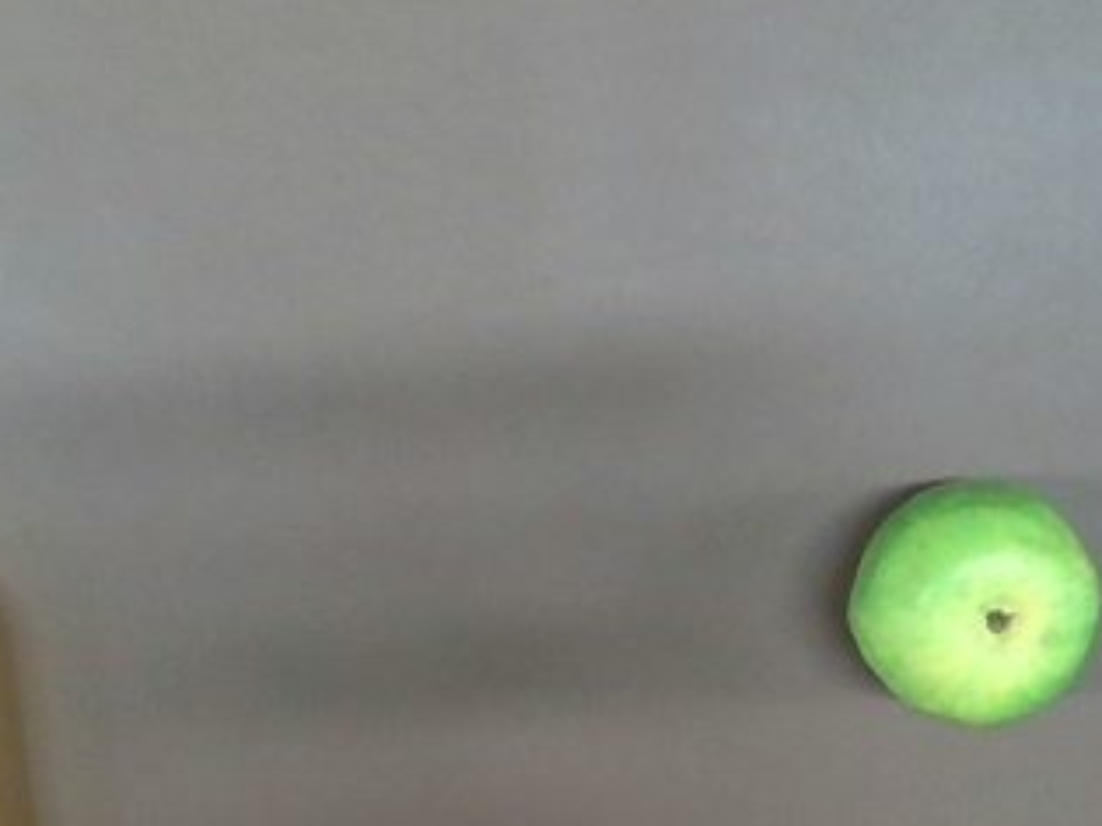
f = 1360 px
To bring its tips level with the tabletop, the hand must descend 13.2 inches.
